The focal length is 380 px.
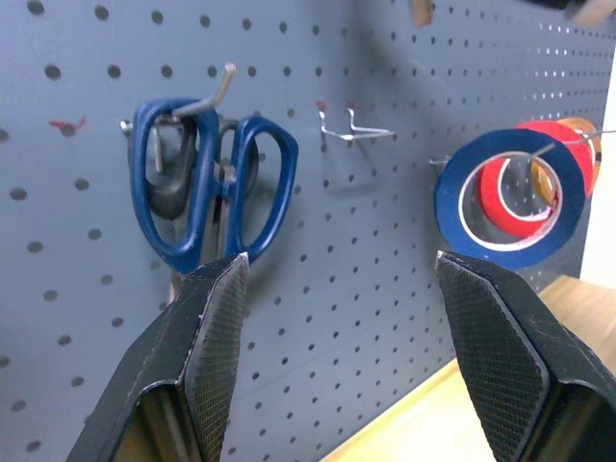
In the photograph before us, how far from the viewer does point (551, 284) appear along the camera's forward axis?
1.839 feet

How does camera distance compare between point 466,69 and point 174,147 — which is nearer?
point 174,147

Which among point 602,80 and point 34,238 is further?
point 602,80

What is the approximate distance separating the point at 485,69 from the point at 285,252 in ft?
0.869

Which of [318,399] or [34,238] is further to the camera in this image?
[318,399]

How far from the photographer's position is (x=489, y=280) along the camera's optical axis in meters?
0.081

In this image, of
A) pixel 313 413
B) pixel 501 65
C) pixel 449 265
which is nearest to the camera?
pixel 449 265

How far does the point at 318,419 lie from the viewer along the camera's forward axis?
0.308 meters

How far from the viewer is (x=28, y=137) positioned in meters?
0.159

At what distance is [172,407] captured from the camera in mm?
61

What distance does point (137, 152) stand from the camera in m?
0.152

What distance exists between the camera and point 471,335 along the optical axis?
0.284 feet

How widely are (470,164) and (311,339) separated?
17.9 centimetres

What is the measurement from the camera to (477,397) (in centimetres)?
8.4

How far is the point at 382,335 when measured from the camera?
336 millimetres

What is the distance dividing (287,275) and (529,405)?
201mm

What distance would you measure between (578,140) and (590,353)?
1.240ft

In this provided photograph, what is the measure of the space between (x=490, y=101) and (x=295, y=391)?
1.054 feet

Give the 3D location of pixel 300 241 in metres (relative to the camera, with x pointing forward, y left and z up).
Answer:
(0.259, 0.004, -0.005)

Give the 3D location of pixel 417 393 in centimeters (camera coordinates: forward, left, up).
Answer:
(38.0, -11.1, -16.2)

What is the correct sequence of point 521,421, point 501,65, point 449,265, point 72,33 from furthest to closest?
point 501,65 → point 72,33 → point 449,265 → point 521,421

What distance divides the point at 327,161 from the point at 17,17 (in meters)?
0.173

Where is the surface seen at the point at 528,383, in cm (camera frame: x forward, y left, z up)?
(6.4, -3.8, -2.6)
